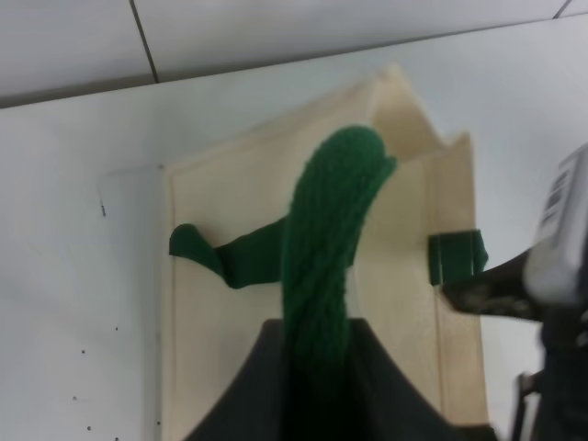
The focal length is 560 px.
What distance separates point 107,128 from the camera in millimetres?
528

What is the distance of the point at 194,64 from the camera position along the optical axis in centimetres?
57.5

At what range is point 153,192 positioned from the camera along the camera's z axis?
513mm

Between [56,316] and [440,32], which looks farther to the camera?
[440,32]

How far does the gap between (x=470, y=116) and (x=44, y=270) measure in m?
0.42

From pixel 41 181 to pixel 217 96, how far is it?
0.18 meters

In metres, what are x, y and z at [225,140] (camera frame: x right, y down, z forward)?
(-0.064, -0.073, 0.527)

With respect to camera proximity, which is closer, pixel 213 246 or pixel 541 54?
pixel 213 246

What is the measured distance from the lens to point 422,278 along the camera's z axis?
1.552 feet

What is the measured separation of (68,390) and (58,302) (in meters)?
0.07

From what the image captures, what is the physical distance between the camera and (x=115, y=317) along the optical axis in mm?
482

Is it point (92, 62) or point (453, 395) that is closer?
point (453, 395)

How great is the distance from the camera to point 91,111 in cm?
53.2

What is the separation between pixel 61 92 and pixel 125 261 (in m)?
0.20

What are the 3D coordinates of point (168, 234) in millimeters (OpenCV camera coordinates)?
(-112, 16, 502)

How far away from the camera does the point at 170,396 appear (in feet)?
1.53

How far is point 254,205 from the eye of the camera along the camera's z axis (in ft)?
1.56

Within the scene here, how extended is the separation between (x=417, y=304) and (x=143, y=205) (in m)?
0.26

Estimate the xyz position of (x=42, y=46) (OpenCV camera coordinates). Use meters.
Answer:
(-0.226, -0.155, 0.510)

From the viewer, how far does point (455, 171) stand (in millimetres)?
516

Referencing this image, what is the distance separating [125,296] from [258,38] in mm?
278
